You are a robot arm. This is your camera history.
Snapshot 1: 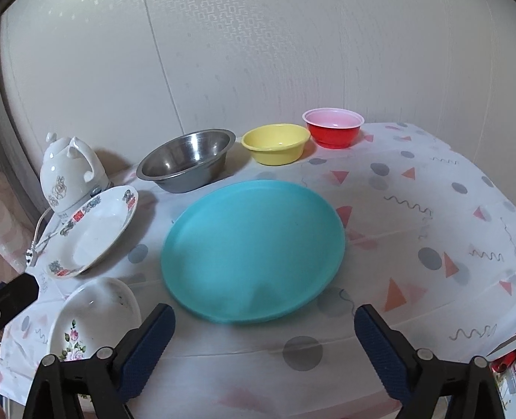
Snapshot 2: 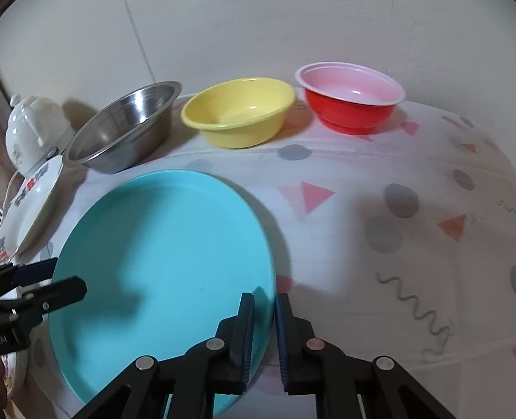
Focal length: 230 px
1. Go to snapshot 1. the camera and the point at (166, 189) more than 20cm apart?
yes
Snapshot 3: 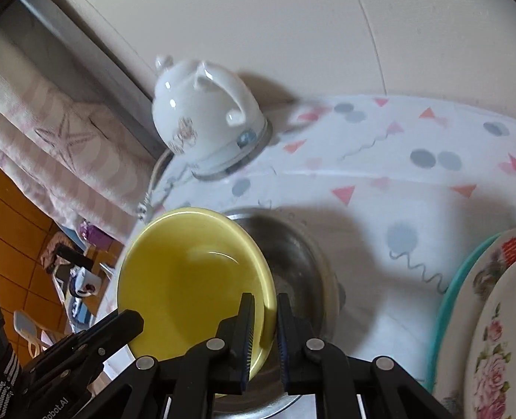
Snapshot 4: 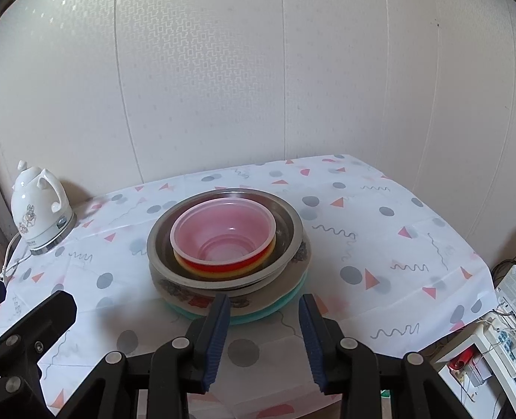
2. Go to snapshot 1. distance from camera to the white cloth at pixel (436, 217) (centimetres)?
I'd estimate 23.2cm.
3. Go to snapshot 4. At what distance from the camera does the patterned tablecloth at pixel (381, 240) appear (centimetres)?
Its depth is about 32.4cm.
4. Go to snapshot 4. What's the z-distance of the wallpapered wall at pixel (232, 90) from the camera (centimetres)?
Approximately 49.9cm.
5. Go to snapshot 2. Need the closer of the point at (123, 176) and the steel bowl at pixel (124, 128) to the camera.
The point at (123, 176) sits closer.
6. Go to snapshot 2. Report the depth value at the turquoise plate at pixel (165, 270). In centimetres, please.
The camera is 15.5cm from the turquoise plate at pixel (165, 270).
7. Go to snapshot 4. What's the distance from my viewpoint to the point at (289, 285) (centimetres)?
22.3cm, roughly.
